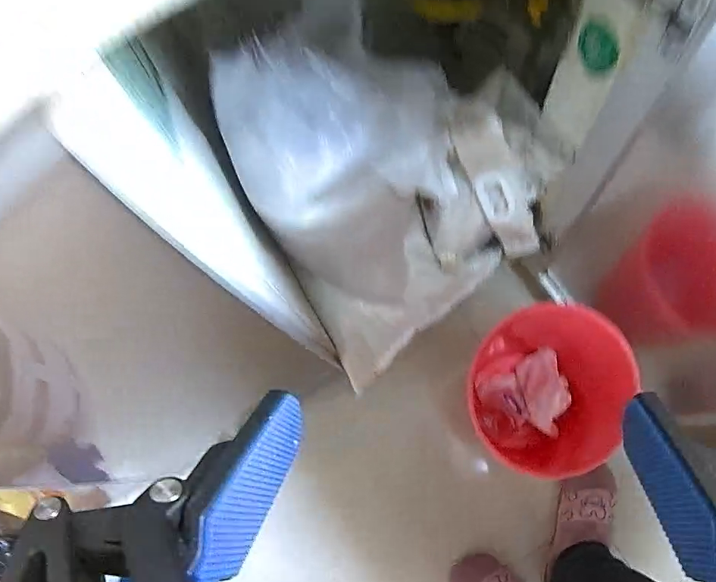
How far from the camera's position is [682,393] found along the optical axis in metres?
0.477

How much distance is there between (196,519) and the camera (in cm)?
7.2

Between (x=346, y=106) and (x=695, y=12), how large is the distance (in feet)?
0.870

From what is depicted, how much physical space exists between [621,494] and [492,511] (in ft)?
0.692

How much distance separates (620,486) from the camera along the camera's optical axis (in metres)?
0.604

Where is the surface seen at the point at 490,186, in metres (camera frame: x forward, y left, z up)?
(0.549, -0.162, 0.131)

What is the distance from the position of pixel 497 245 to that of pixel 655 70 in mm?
398

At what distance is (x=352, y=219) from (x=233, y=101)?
0.163 meters

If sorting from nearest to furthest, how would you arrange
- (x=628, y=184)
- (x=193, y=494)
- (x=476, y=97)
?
(x=193, y=494), (x=628, y=184), (x=476, y=97)

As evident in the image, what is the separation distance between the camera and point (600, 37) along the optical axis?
300mm

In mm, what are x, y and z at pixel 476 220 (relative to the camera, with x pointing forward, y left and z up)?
(603, -157, 94)

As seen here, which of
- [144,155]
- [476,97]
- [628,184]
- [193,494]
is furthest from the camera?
[476,97]

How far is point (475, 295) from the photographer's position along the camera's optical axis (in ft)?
2.429

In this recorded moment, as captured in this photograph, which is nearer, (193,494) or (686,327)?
(193,494)

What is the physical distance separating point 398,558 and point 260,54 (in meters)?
0.691

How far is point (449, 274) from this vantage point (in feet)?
2.056

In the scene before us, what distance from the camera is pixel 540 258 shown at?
2.183 ft

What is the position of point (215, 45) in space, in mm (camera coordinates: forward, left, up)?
(319, 122, 188)

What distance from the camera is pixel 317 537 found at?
2.186 feet

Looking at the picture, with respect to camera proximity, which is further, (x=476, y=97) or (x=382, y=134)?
(x=476, y=97)

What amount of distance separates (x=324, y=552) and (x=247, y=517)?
68.1cm

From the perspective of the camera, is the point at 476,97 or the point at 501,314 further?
the point at 501,314

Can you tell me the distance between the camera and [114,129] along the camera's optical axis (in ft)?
0.523
